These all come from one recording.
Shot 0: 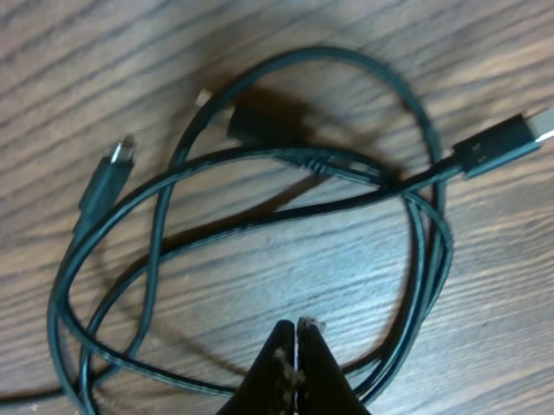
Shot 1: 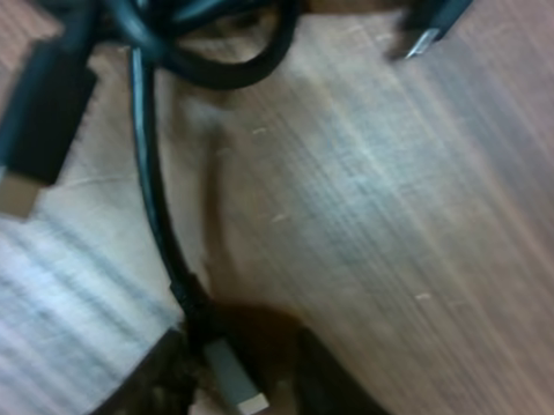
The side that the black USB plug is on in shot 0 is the right.
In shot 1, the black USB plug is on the left.
